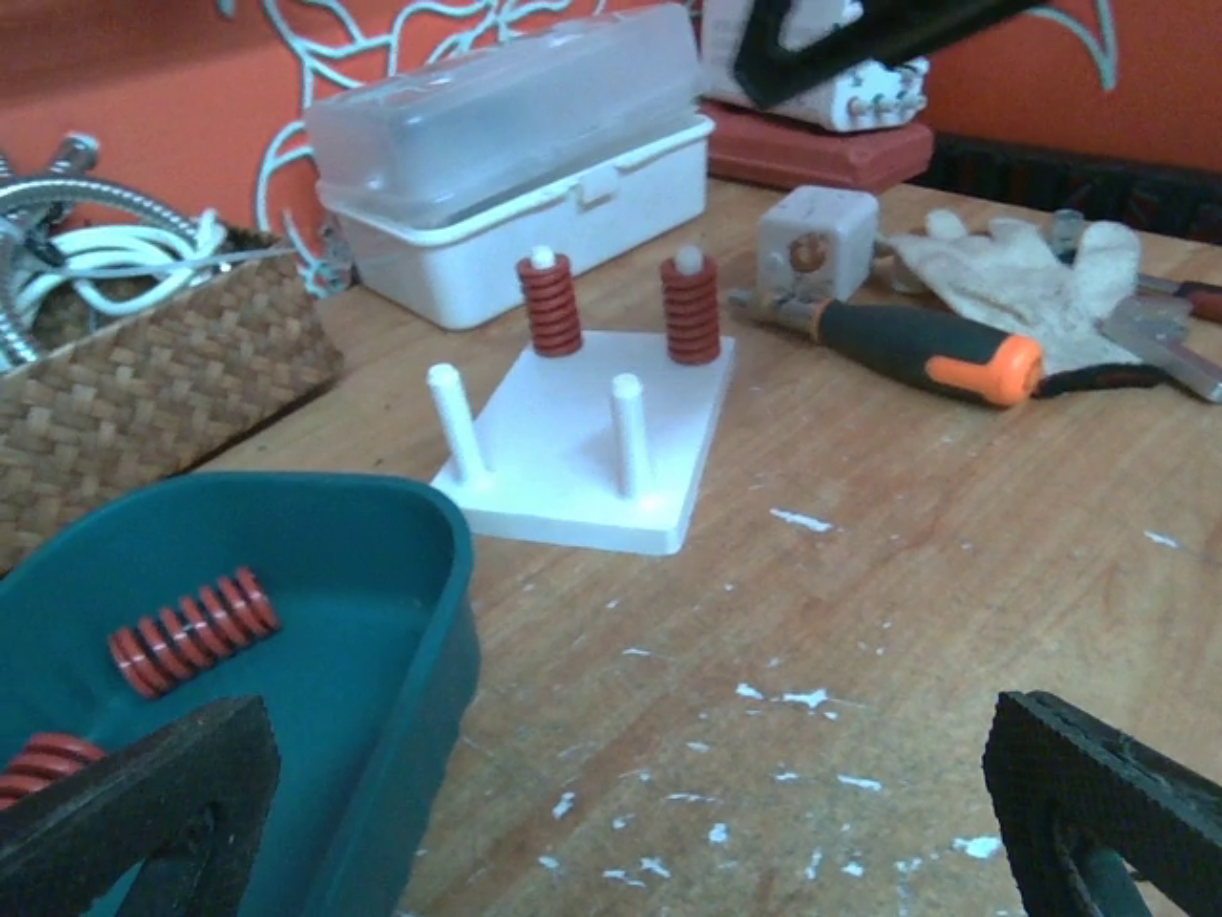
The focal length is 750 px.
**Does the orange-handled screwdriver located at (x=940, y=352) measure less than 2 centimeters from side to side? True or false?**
False

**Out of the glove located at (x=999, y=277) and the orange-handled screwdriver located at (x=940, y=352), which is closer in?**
orange-handled screwdriver

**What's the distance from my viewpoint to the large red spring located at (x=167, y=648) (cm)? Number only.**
27.2

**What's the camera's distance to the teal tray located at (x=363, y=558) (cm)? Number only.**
29.1

